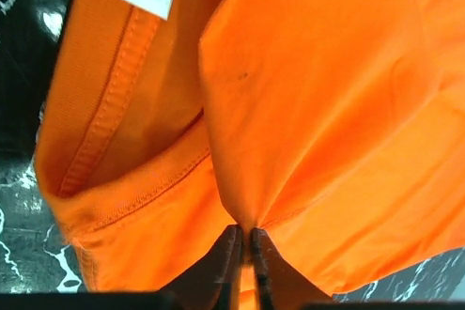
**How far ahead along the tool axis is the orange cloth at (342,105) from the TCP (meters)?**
0.083m

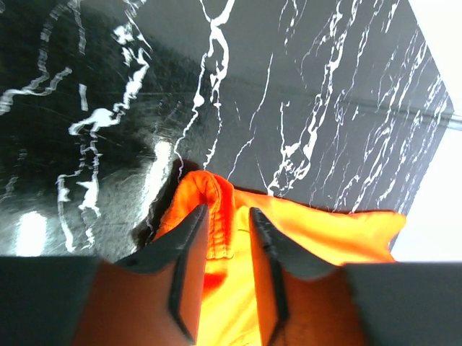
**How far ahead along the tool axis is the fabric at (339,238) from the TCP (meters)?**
0.097m

